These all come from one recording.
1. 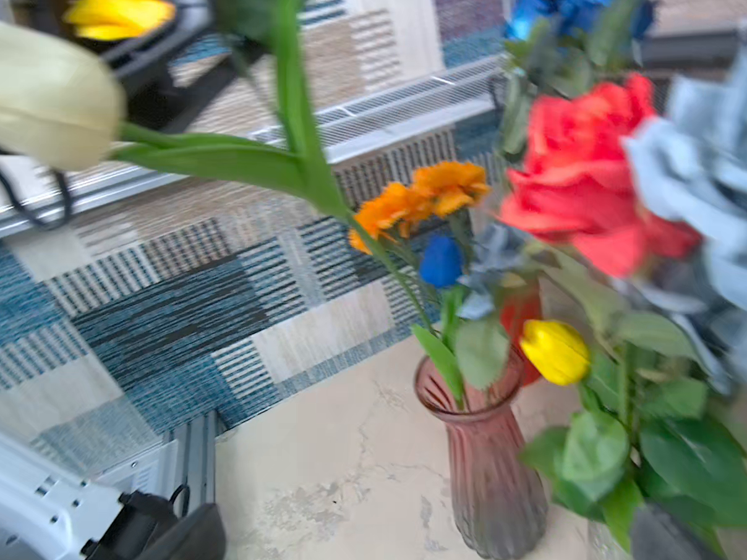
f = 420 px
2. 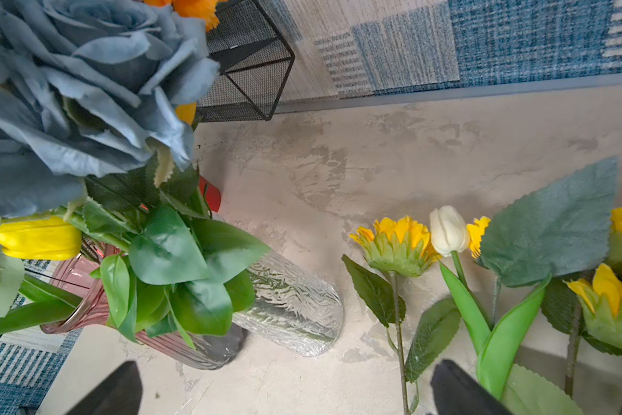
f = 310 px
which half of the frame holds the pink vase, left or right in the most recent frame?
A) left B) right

A

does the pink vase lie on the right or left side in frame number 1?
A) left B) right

B

